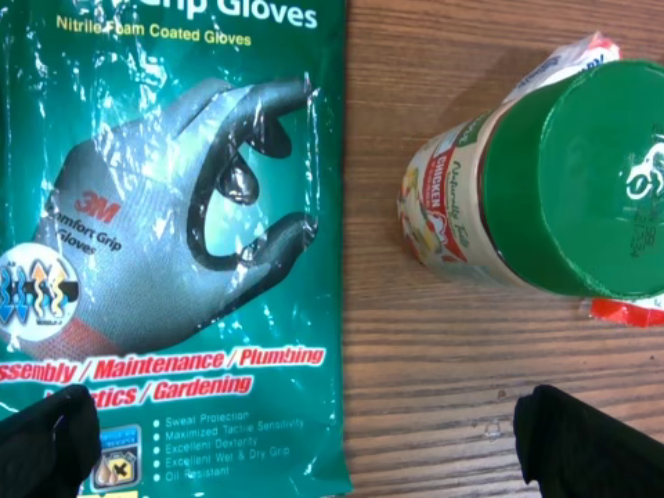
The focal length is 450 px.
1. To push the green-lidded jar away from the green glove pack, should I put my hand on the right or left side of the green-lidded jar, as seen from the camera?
left
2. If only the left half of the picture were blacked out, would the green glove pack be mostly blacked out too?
yes
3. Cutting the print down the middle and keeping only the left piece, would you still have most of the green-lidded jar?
no
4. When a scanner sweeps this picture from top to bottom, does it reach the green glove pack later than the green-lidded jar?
no
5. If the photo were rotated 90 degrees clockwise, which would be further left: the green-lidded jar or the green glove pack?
the green-lidded jar
